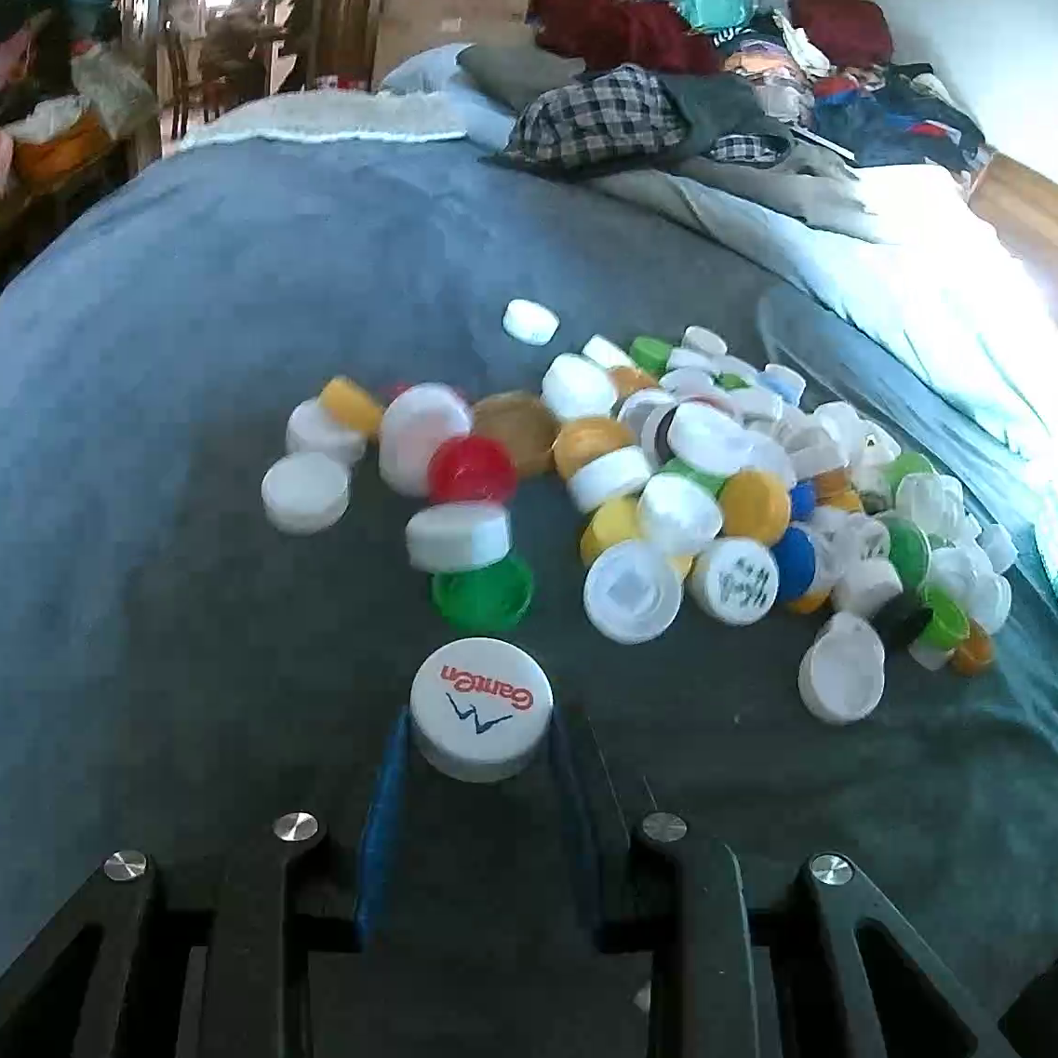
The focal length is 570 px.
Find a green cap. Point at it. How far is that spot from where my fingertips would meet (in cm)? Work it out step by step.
Where the fingertips would meet: at (471, 724), depth ≈ 13.1 cm
Green cap: at (482, 589), depth ≈ 17.0 cm
Ahead = object depth - fingertip depth = 17.0 - 13.1 = 3.9 cm
Right of the fingertips ≈ 0.3 cm
Down from the fingertips ≈ -3.1 cm
Total distance = sqrt(ahead^2 + right^2 + down^2) = sqrt(3.9^2 + 0.3^2 + (-3.1)^2) = 5.0 cm
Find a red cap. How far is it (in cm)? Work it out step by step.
Pixel: (473, 470)
Opposite edges: (427, 468), (515, 468)
Size in pixels = 515 - 427 = 88 px
True size ≈ 3.1 cm
Distance = focal length * true size / size in pixels = 570 * 3.1 / 88 = 20.1 cm
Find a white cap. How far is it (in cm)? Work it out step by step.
Pixel: (482, 721)
Opposite edges: (456, 779), (502, 640)
Size in pixels = sqrt((502 - 456)^2 + (779 - 640)^2) = 146 px
True size ≈ 3.2 cm
Distance = focal length * true size / size in pixels = 570 * 3.2 / 146 = 12.5 cm
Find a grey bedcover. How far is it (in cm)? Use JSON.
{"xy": [54, 598], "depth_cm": 15.1}
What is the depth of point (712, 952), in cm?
5.2
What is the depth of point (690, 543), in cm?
18.1
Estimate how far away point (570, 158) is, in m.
0.582
